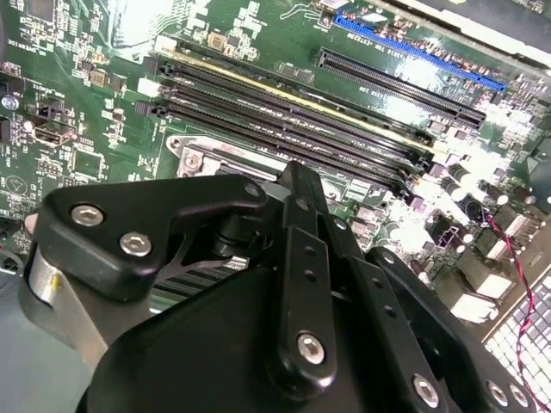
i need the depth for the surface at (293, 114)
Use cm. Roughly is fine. 18cm
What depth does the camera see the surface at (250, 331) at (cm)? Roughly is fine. 7cm
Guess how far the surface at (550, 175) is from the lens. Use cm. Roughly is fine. 19cm
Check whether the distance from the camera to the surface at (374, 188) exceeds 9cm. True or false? true
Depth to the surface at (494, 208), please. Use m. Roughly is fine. 0.20m
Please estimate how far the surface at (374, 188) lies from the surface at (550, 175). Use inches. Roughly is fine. 4in
